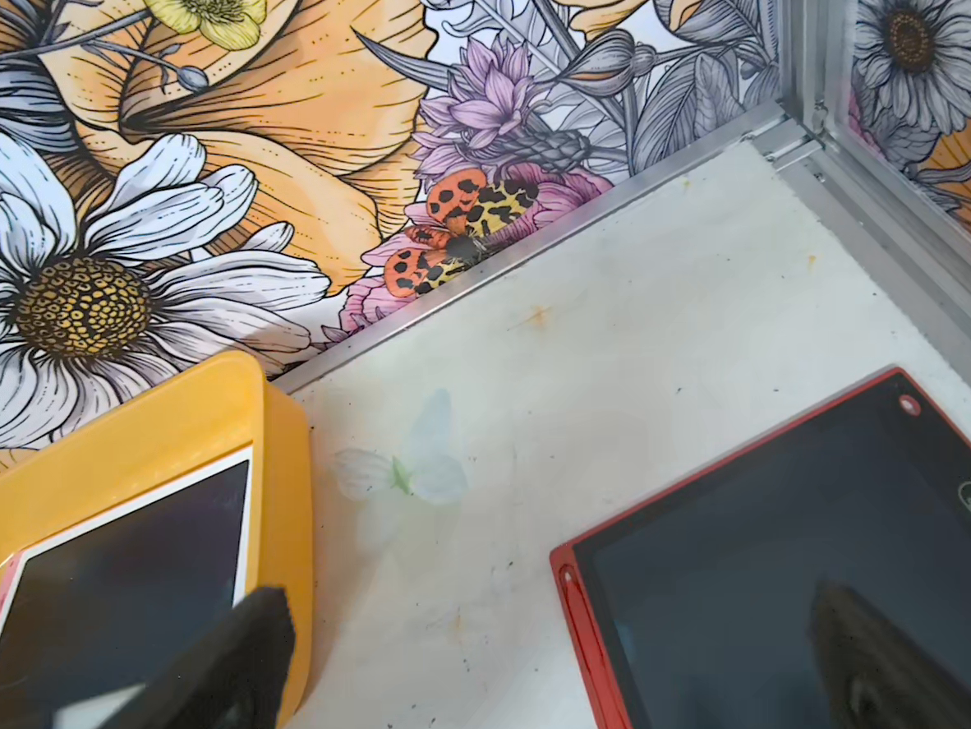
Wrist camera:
In gripper-forward terms, how far away is the tablet near x=864, y=499 from the tips?
Answer: Around 6.1 inches forward.
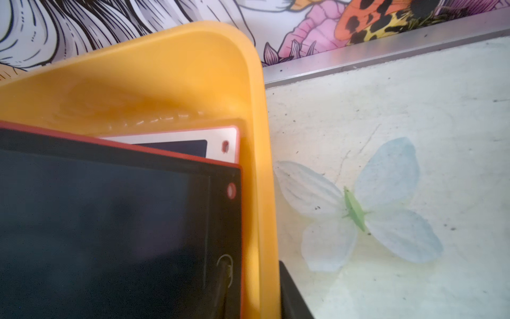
In gripper-forward terms, how far away is the white-framed tablet near x=213, y=143 from the tips?
Answer: Around 3.5 inches forward.
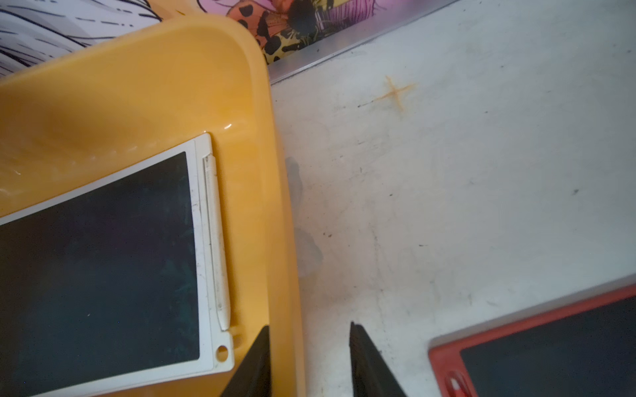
In gripper-forward terms, how far away is the white-framed tablet near x=113, y=286 from the tips?
Answer: Around 2.3 inches forward.
